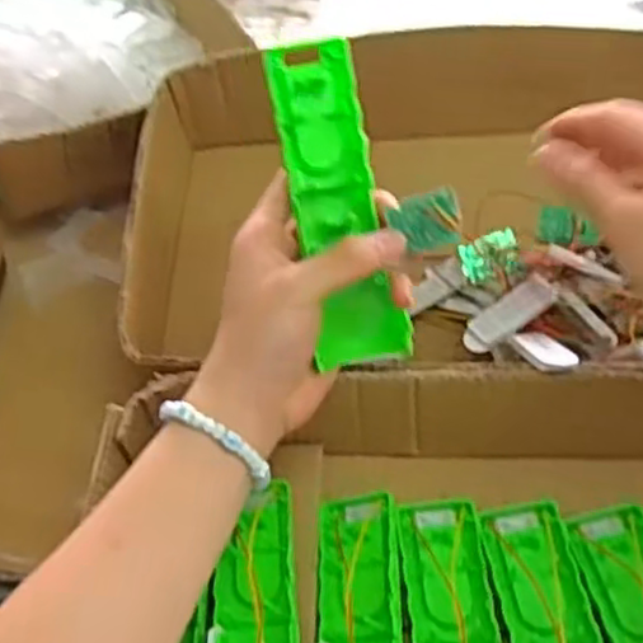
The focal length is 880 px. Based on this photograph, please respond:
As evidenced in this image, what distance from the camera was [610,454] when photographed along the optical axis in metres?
0.47

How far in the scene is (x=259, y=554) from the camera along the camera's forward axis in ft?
1.50

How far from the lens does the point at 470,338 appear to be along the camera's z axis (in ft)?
1.68

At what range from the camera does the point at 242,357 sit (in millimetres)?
417

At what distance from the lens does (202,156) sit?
0.65m

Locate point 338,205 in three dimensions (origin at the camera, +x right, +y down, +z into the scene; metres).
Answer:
(0.009, -0.059, 0.447)

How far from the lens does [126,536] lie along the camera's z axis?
38.9 centimetres

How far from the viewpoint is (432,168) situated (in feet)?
2.02

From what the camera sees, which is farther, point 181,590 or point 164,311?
point 164,311

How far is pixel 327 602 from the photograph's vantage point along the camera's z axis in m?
0.46

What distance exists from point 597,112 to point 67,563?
31.0 centimetres

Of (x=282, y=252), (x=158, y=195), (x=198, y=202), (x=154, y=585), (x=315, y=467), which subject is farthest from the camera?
(x=198, y=202)

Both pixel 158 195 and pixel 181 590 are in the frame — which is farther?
pixel 158 195

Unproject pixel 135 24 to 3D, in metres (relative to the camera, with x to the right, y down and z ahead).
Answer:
(-0.153, -0.244, 0.723)

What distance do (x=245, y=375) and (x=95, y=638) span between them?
0.433 feet

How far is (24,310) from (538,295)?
13.97 inches

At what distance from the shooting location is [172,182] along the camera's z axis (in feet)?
1.98

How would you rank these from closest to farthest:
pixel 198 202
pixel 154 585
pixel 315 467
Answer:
pixel 154 585 < pixel 315 467 < pixel 198 202

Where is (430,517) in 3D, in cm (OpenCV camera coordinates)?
(5.9, 10.7, 48.7)

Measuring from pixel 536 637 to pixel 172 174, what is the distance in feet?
1.21

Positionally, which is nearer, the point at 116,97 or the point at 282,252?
the point at 282,252

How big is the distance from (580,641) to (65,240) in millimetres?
449

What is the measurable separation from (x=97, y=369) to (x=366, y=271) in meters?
0.28
